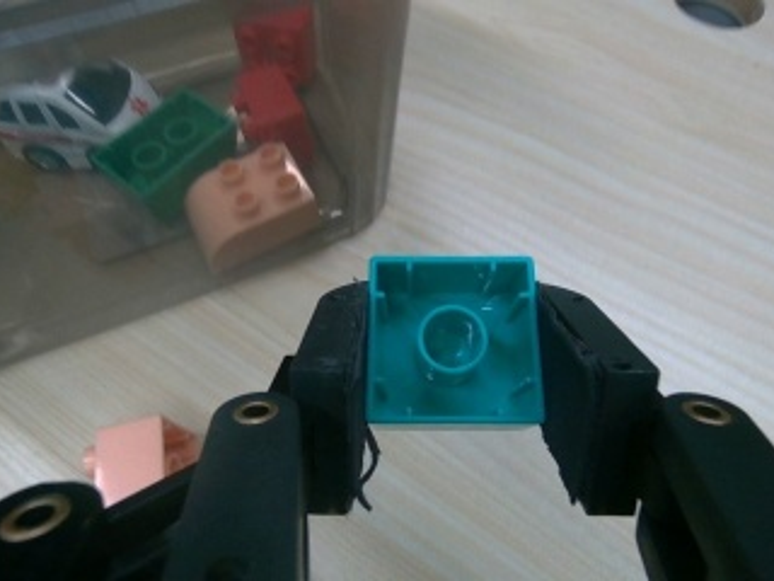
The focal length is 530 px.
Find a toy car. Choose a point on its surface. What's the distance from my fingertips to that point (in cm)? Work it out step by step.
Where the fingertips would meet: pixel (447, 320), depth ≈ 11.2 cm
Toy car: pixel (61, 114), depth ≈ 20.4 cm
Forward = object depth - fingertip depth = 20.4 - 11.2 = 9.2 cm
Right of the fingertips ≈ -14.3 cm
Down from the fingertips ≈ -7.5 cm
Straight-line distance = √(forward² + right² + down²) = √(9.2² + (-14.3)² + (-7.5)²) = 18.6 cm
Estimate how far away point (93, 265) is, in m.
0.211
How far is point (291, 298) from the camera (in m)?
0.208
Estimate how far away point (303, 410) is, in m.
0.074
